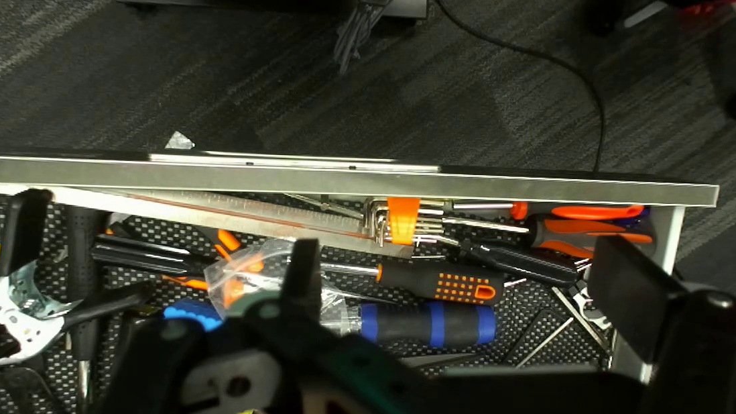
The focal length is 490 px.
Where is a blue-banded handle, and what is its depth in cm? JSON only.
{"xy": [427, 324], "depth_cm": 40.8}
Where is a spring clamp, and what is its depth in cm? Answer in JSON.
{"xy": [18, 315], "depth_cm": 35.8}
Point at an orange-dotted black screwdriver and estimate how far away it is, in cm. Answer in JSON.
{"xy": [447, 280], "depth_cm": 40.2}
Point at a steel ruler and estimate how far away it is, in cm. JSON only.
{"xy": [256, 217], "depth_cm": 37.3}
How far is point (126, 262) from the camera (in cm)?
37.3
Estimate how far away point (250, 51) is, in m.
1.112
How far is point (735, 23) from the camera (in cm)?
122.2
